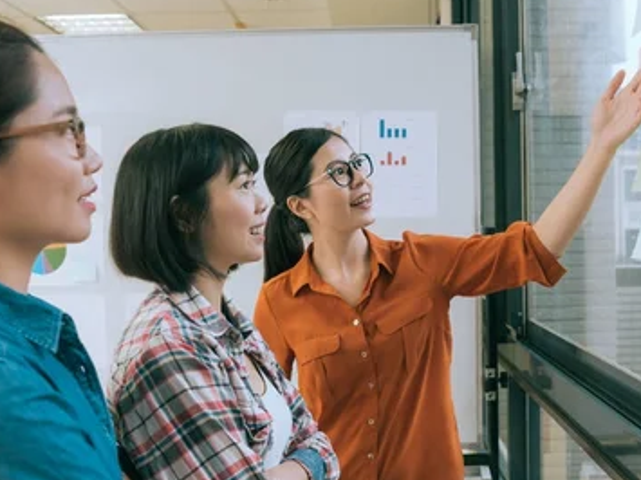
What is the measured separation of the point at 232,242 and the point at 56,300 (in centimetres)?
151

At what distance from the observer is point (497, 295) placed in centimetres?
218

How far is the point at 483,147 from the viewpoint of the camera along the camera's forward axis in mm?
2742

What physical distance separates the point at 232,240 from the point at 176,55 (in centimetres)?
137

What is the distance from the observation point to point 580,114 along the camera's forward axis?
1527 millimetres

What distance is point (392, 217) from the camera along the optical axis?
227cm

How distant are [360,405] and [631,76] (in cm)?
86

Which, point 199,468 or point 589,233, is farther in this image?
point 589,233

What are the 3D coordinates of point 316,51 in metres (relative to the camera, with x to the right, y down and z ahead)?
(-0.01, -0.61, 2.29)

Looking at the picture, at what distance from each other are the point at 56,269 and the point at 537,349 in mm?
1569

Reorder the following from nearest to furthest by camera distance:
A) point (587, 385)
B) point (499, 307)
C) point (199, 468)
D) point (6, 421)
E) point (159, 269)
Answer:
point (6, 421) < point (199, 468) < point (159, 269) < point (587, 385) < point (499, 307)

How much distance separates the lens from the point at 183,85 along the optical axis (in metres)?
2.34

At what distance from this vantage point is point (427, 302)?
1.53 metres

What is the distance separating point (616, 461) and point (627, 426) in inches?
3.4

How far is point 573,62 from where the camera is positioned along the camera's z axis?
5.14 feet

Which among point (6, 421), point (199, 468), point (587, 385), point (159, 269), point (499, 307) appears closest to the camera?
point (6, 421)

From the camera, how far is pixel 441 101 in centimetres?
224

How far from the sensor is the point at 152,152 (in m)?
1.09

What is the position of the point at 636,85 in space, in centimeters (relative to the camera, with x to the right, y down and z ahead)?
(51, -25, 111)

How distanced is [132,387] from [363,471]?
75 cm

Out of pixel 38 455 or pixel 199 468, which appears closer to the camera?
pixel 38 455

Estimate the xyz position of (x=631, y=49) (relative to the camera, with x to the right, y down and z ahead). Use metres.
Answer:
(0.55, -0.34, 1.22)

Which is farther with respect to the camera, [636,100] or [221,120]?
[221,120]
